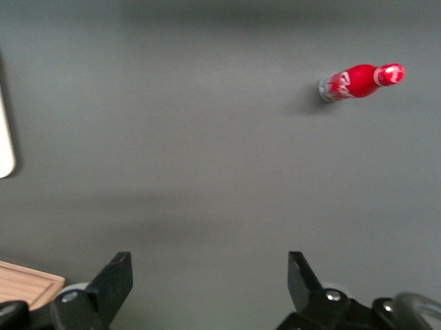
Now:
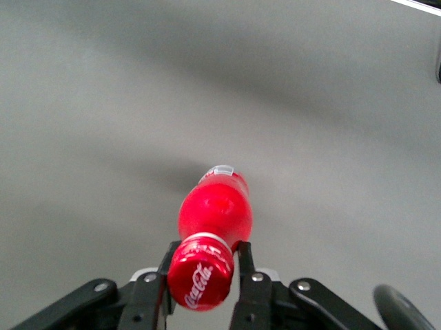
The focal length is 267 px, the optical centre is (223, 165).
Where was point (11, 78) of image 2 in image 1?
[93, 77]
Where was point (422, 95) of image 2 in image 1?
out of view
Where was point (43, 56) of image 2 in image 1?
[116, 48]
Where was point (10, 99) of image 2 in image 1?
[98, 95]
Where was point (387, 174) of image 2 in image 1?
[417, 47]
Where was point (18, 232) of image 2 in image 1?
[143, 207]
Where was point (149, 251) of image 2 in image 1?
[259, 178]
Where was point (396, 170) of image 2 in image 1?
[423, 42]
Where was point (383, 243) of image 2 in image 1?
[429, 101]
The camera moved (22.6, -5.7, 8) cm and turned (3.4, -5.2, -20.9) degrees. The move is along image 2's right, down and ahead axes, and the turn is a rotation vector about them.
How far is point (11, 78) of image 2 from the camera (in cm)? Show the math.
In image 1: (93, 77)
Lens distortion: small
Corrected for the turn = (93, 77) rotated by (-3.4, 5.2, 20.9) degrees = (158, 63)
Disparity in x = 158 - 11 = 147 px
Pixels from centre = 158 - 223 = -65 px
Depth = (focal length * move right - pixels from centre * move ahead) / disparity = (267 * 22.6 - (-65) * 8) / 147 = (6034.2 - (-520)) / 147 = 6554.2 / 147 = 44.6 cm
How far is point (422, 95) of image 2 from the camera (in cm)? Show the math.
In image 1: out of view, so can't triangulate
Estimated depth: about 38.9 cm
